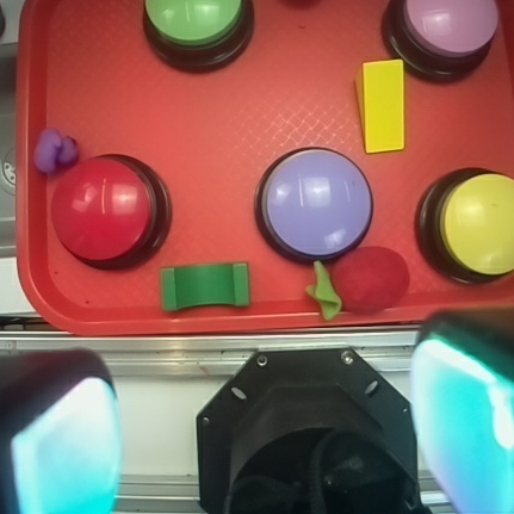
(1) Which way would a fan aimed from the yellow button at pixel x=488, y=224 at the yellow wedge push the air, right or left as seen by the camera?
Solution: left
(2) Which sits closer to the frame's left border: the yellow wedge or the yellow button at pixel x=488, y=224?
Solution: the yellow wedge
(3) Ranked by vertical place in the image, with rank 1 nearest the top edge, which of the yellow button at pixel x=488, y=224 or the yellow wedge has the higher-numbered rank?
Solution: the yellow button
